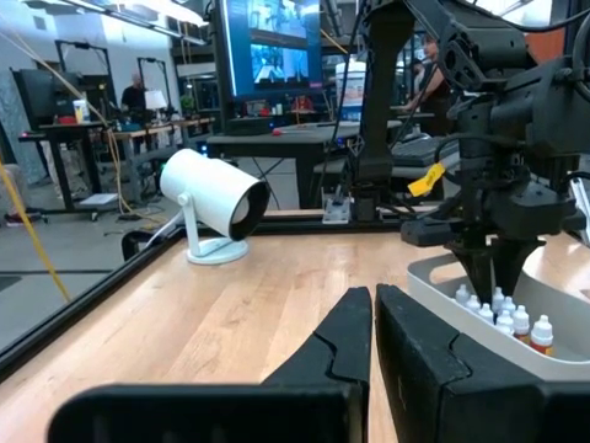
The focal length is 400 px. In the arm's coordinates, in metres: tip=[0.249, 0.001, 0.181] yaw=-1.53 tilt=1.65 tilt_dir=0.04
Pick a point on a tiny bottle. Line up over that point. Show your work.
Tiny bottle: at (542, 327)
Where the gripper would land: below the picture
Error right in the picture ~ 0.164 m
Error up in the picture ~ 0.204 m
Picture right, in the arm's axes = (cos(yaw), sin(yaw)) = (cos(-1.53), sin(-1.53)) = (0.041, -0.999)
Picture up, in the arm's axes = (-sin(yaw), cos(yaw)) = (0.999, 0.041)
Move = error right * picture right + error up * picture up = 0.164 * (0.041, -0.999) + 0.204 * (0.999, 0.041) = (0.211, -0.155) m
New position = tip + move = (0.249, 0.001) + (0.211, -0.155) = (0.460, -0.154) m
Distance to move = sqrt(0.211**2 + (-0.155)**2) = 0.262 m
Lined up before the move (within 0.02 m)? 0.262 >= 0.02, so no
